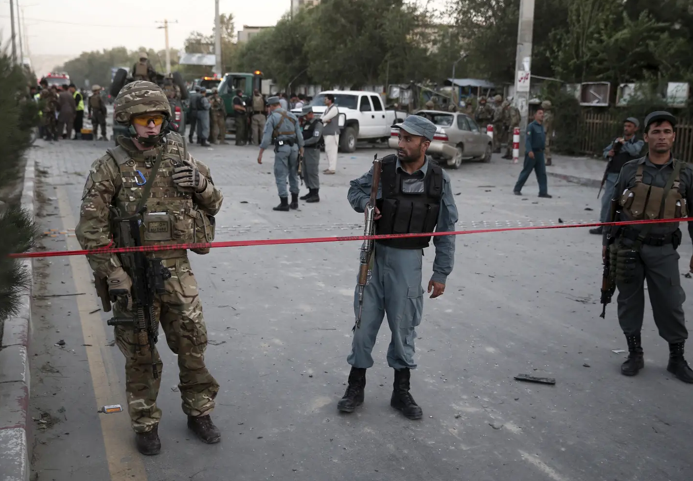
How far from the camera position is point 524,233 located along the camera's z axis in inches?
412

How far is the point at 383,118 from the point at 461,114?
435 cm

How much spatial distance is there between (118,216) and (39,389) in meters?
1.63

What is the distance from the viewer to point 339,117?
1742 cm

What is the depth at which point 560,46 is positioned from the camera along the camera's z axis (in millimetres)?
27533

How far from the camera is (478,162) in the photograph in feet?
70.0

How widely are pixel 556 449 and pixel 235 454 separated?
71.3 inches

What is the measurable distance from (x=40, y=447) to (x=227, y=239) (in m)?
5.52

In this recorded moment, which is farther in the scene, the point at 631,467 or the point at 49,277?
the point at 49,277

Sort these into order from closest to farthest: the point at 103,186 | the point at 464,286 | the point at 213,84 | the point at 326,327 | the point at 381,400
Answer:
1. the point at 103,186
2. the point at 381,400
3. the point at 326,327
4. the point at 464,286
5. the point at 213,84

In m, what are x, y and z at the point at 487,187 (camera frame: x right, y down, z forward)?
(3.06, -1.16, 15.64)

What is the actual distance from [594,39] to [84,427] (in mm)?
22966

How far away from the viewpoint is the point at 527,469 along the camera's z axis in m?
3.89

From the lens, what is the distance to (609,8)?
23623 millimetres

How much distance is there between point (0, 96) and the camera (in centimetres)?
253

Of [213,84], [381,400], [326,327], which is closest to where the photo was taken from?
[381,400]

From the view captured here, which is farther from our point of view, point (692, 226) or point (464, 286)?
point (464, 286)

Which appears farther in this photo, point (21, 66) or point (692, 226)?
point (692, 226)

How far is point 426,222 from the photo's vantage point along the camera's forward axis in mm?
4407

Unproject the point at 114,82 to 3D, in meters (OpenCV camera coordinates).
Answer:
(-6.03, -4.11, 18.78)

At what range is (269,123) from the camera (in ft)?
38.0

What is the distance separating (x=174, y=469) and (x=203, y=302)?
3.03 m

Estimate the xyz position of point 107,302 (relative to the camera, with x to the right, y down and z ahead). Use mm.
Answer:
(-1238, 324, 3754)
